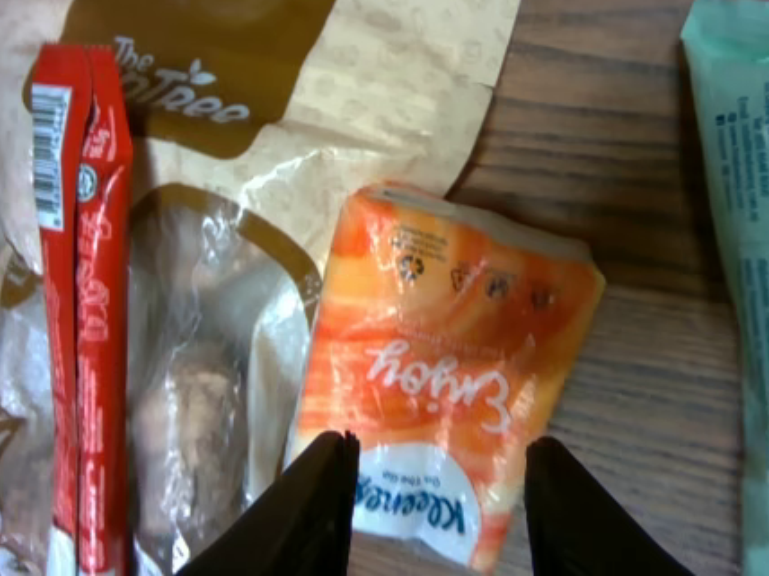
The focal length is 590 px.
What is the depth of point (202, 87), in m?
0.136
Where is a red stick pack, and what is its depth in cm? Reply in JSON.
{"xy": [83, 146], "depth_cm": 12.7}
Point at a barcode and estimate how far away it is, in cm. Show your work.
Pixel: (47, 94)
Edge pixels: (50, 87), (50, 228)
Span in the image = 228 - 87 = 141 px
Physical span: about 3.2 cm
Distance from the camera = focal length * physical span / span in the image = 590 * 3.2 / 141 = 13.4 cm
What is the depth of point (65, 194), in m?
0.130
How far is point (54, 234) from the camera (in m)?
0.134
